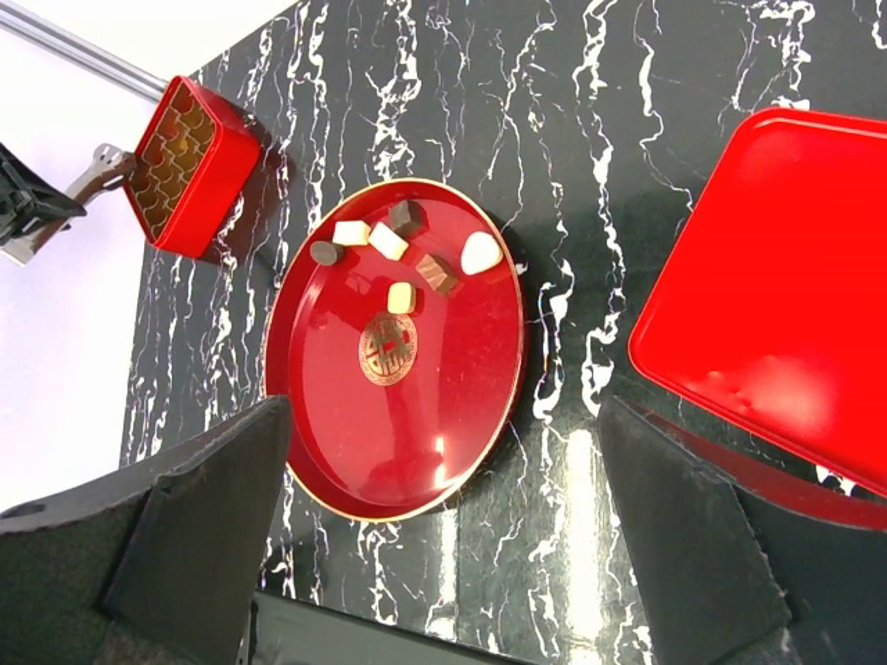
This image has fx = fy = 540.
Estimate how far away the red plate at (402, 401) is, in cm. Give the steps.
Physical span: about 29.7 cm
Edge pixels: (394, 180), (394, 518)
Span in pixels = 518 - 180 = 338 px
Depth = focal length * physical span / span in pixels = 540 * 29.7 / 338 = 47.4 cm
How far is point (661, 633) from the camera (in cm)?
10.7
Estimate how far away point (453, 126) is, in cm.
49.9
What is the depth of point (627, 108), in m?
0.402
